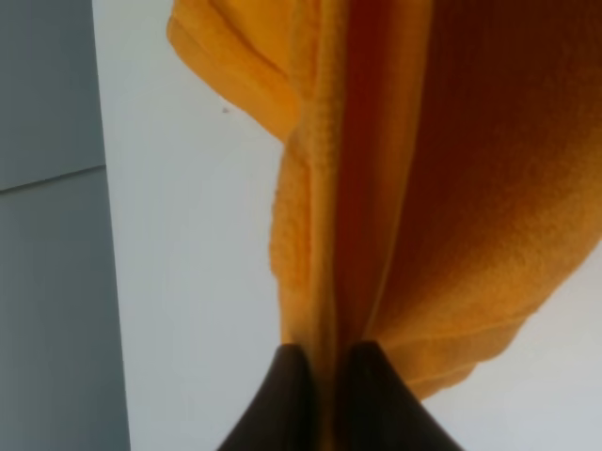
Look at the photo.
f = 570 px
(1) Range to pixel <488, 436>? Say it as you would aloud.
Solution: two hundred sixty-two millimetres
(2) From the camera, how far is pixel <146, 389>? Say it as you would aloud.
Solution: four hundred eighty millimetres
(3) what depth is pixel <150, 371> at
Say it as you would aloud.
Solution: four hundred sixty-four millimetres
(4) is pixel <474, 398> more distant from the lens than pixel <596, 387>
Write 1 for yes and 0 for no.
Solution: 1
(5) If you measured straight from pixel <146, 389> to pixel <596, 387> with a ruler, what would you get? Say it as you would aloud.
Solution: three hundred sixty-two millimetres
